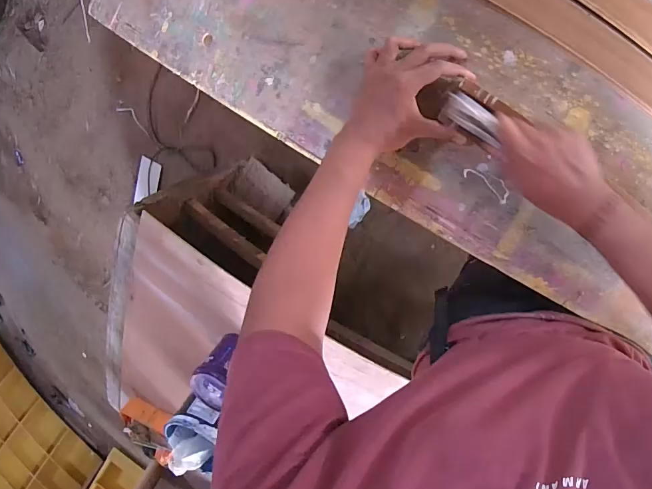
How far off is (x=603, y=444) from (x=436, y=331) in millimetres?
369

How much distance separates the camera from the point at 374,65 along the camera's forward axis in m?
0.474

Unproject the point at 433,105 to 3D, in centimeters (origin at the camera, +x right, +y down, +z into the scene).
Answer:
(12.9, -17.3, 47.4)

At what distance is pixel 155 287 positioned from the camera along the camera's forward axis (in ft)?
2.913

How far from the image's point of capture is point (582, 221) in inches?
13.97

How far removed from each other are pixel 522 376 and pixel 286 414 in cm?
21.4

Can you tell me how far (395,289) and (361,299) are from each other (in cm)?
13.2

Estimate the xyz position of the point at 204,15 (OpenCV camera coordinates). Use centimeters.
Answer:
(-21.1, -33.0, 53.8)

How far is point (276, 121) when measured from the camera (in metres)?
0.561

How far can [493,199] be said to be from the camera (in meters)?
0.504

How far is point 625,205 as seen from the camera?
333mm

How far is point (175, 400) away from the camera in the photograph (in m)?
1.046

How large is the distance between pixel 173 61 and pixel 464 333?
1.980ft

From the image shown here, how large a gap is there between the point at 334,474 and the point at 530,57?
0.495 meters

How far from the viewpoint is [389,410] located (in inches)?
12.84

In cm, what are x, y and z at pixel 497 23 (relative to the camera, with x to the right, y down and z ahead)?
(20.0, -27.8, 42.3)

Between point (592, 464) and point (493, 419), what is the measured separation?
0.088 m

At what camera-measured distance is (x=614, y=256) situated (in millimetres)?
341
